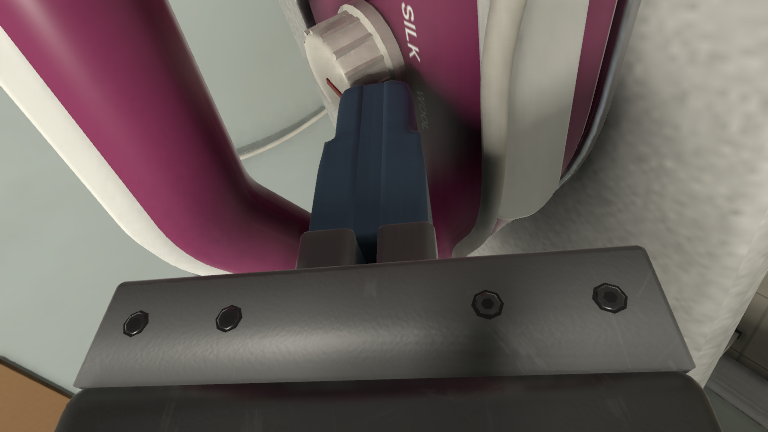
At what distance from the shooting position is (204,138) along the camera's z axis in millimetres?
103

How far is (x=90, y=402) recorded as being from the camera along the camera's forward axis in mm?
63

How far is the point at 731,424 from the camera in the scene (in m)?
1.237

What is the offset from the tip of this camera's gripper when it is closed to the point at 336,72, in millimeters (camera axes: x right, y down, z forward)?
(-14, -15, -11)

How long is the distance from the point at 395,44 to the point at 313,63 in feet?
0.098

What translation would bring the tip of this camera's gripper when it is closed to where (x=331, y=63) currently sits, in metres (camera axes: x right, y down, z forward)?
(-0.016, -0.018, -0.012)

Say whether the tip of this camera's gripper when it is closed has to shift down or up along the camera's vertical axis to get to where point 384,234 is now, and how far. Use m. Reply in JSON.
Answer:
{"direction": "down", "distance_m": 0.030}

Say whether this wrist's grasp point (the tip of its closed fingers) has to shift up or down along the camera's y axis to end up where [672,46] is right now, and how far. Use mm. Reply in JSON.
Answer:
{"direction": "up", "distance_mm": 17}

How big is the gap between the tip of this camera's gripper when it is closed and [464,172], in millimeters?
29

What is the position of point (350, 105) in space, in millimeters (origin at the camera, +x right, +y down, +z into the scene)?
(-9, -30, 108)

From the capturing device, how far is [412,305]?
0.064 meters

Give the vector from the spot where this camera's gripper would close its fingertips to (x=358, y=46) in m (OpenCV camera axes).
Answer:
(-0.008, -0.022, -0.012)

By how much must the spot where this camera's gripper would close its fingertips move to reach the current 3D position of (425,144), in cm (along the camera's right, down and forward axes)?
(1.4, 0.1, 1.5)

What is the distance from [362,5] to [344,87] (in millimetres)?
25

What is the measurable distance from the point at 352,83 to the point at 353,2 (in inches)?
1.01

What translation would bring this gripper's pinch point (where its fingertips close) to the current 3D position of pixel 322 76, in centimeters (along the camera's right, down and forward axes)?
(-2.1, -1.9, 0.3)

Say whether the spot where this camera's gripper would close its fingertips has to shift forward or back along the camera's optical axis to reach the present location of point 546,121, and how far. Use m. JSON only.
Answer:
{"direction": "back", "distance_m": 0.018}

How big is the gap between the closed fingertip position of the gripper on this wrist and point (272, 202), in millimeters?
45

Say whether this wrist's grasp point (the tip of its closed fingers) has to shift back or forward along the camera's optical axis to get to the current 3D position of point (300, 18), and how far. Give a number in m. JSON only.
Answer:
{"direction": "forward", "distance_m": 0.205}

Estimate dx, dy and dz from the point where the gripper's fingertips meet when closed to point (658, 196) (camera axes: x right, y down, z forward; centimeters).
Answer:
(9.1, 2.0, 0.6)
